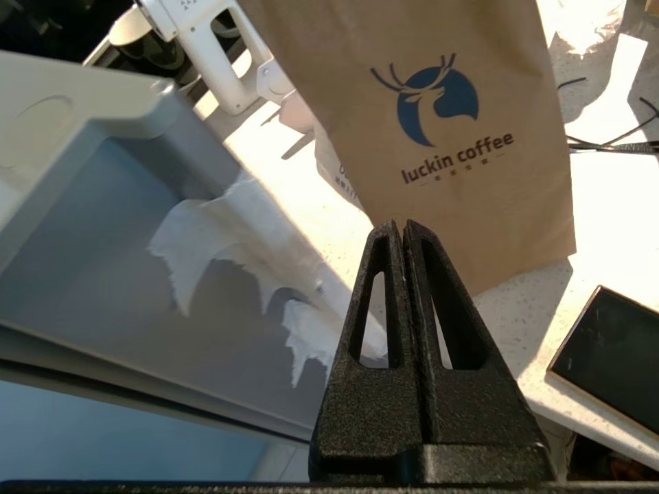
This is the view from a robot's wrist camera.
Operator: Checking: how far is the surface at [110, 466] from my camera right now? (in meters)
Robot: Somewhere near 0.819m.
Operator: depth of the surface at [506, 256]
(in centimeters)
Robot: The surface at [506, 256] sits about 32.4cm away.
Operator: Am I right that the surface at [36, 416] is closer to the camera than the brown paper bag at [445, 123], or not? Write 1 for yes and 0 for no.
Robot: 0
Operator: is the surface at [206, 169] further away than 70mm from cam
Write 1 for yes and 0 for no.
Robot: 1
